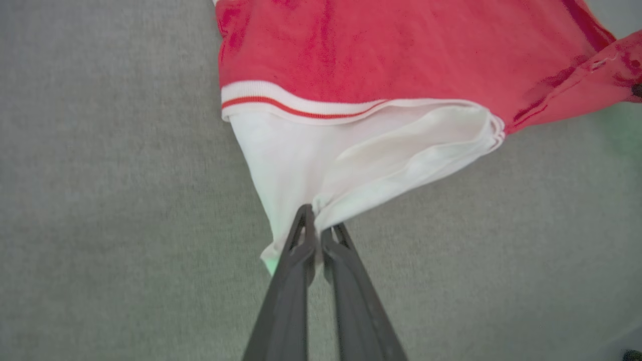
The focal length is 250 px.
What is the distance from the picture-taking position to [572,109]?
0.21 metres

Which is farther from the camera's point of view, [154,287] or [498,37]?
[498,37]

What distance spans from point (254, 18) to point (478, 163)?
19.5 centimetres

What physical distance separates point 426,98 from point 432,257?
0.12 m

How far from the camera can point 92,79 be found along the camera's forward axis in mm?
149

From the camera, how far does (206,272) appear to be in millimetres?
141

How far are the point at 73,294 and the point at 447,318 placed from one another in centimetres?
23.7

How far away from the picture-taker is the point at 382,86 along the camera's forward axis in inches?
6.79

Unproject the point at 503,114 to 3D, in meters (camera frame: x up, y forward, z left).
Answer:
(0.047, 0.194, -0.150)

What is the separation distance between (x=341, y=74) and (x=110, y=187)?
159 mm

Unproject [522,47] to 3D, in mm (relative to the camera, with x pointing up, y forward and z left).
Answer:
(117, 221, -191)

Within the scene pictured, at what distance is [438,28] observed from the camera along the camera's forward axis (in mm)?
199

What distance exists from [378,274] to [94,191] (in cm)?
18.2

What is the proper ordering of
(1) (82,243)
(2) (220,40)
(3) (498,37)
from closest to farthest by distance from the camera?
(1) (82,243) → (2) (220,40) → (3) (498,37)

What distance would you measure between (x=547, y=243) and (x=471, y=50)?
0.18m

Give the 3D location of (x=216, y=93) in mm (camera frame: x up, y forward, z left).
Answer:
(52, 161, 68)

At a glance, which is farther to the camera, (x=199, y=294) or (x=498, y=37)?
(x=498, y=37)

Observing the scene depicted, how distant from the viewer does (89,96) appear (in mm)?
146

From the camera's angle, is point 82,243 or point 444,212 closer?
point 82,243

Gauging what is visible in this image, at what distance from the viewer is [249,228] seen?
0.15m

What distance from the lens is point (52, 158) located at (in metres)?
0.14

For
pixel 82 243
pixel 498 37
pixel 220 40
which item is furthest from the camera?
pixel 498 37

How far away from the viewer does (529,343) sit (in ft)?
0.64
